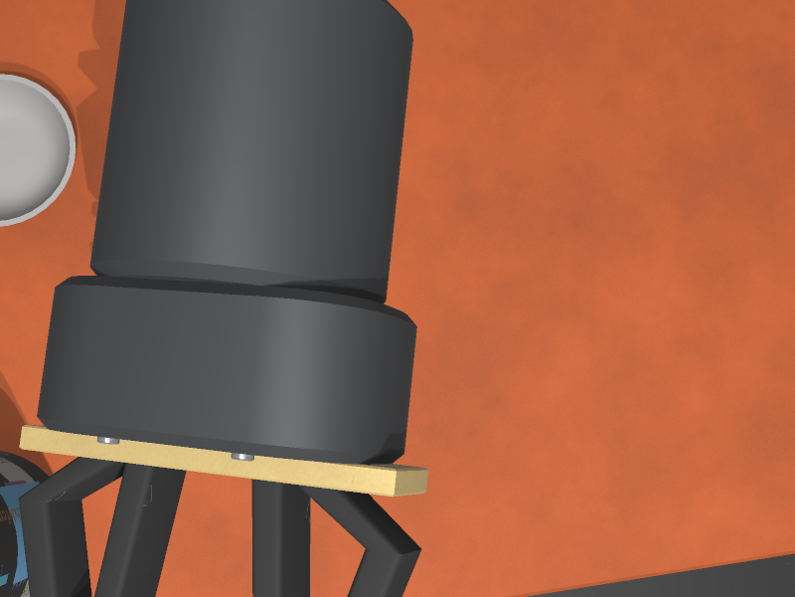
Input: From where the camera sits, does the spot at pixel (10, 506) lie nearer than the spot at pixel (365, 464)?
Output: no
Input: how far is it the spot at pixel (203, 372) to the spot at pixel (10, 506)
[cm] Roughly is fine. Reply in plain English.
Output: roughly 28 cm
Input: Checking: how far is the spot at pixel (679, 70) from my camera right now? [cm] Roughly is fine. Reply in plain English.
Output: It's about 60 cm away.
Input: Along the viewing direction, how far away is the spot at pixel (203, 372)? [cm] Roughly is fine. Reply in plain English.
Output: Around 23 cm.
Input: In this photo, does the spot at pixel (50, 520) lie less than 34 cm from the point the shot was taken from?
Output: yes
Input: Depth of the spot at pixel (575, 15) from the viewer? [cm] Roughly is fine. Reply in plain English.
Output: About 60 cm from the camera.
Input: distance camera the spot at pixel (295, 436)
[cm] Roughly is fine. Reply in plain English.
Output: The camera is 22 cm from the spot at pixel (295, 436).
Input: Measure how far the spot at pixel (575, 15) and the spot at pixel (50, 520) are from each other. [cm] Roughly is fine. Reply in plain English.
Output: ~44 cm
